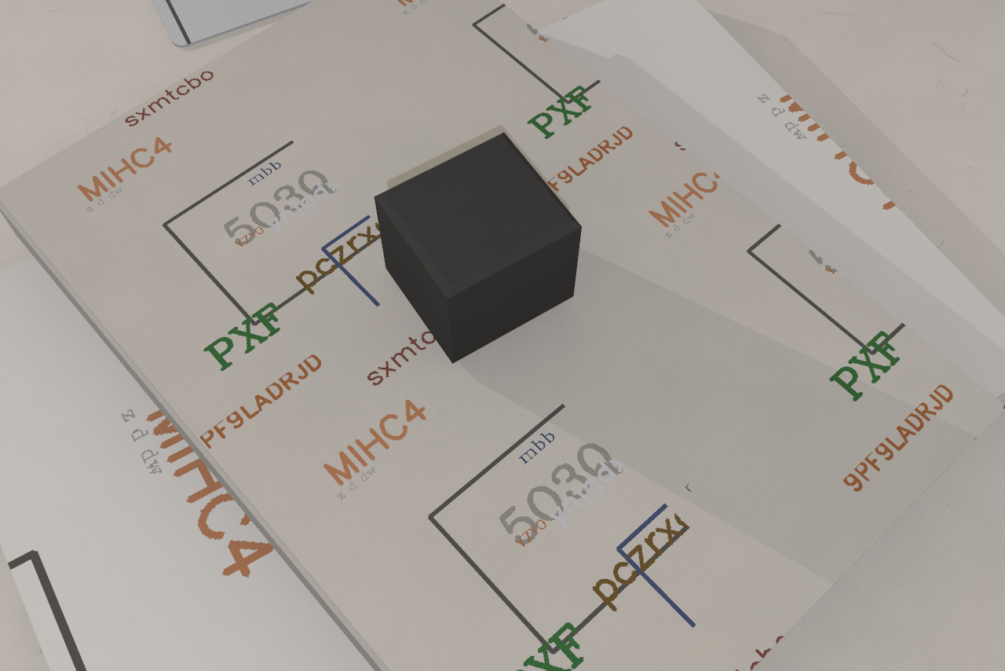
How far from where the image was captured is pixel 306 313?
23.0cm

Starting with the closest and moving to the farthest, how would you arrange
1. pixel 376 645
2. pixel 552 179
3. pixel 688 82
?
1. pixel 376 645
2. pixel 552 179
3. pixel 688 82

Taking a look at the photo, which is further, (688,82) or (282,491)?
(688,82)

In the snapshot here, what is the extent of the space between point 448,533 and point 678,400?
5.4 centimetres

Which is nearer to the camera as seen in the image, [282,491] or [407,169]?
[282,491]

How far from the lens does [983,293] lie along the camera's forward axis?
0.264 meters

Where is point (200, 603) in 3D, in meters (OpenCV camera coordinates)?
(-0.061, 0.054, 0.216)

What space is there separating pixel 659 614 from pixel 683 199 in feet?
0.313

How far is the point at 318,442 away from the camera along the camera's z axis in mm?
215

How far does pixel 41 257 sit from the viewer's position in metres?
0.238

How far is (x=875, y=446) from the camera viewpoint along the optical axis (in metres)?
0.215

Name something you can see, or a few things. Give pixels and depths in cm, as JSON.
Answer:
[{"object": "block", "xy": [479, 245], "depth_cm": 20.4}]

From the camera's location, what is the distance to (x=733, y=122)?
0.278m

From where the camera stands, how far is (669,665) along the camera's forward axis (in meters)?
0.194

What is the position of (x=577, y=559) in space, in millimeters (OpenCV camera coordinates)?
(14, 42, 204)

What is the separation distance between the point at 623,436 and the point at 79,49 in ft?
0.640

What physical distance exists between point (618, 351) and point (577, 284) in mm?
19

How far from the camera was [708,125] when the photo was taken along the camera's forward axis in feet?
0.911
